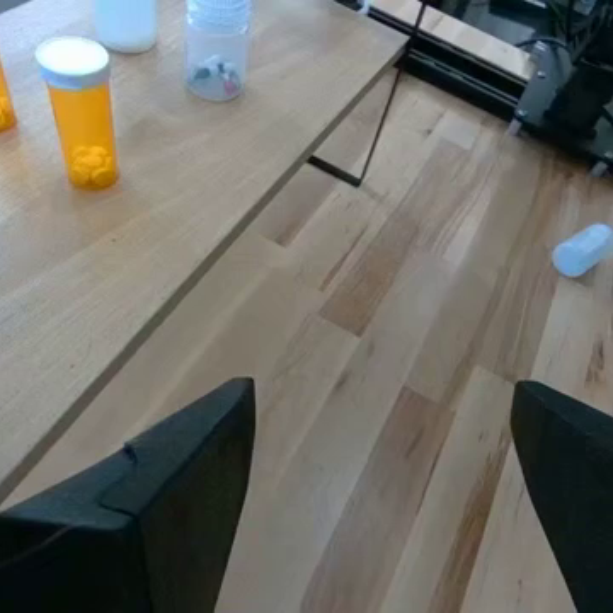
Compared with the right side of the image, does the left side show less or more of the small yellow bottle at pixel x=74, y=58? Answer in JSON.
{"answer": "more"}

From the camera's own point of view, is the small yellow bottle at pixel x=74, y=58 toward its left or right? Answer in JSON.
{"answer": "left"}

